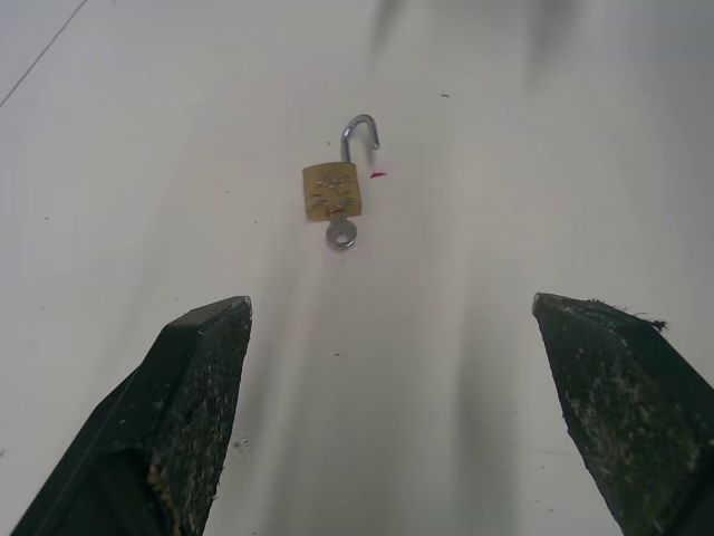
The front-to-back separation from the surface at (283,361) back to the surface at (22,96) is 3.1 inches.
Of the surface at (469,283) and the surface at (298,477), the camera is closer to the surface at (298,477).
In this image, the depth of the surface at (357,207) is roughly 7.3 inches.
